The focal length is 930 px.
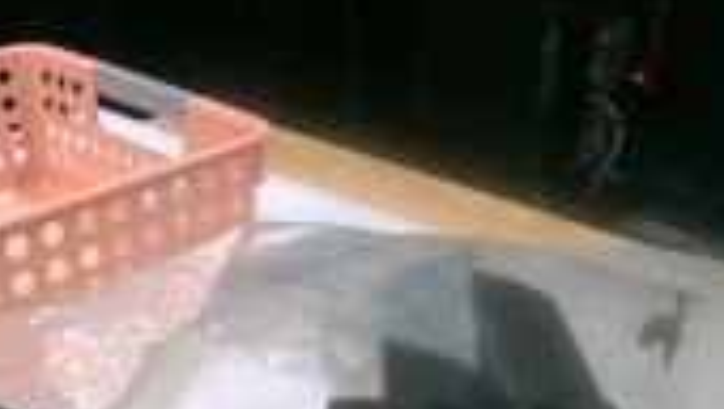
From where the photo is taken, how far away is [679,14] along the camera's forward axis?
1829mm

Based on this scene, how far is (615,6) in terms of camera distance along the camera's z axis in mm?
1850

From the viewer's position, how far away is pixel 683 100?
1.854 metres

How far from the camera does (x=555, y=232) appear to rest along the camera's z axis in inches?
21.27

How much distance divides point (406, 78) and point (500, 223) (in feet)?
3.778

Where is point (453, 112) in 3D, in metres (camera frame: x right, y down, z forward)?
(0.168, -0.162, 1.718)

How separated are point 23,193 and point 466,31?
3.968ft

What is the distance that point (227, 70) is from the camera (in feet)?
4.879

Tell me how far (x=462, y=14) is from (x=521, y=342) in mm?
1593

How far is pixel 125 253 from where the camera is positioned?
38.0 cm

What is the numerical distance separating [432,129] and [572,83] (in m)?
0.348

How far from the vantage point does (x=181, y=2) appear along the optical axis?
1.397m

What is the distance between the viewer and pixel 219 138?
0.440 meters

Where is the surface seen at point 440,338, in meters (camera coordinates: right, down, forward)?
(0.009, 0.015, 0.101)

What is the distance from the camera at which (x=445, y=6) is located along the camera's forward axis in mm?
1634

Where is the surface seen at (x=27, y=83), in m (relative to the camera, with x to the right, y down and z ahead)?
(-0.189, -0.067, 0.541)
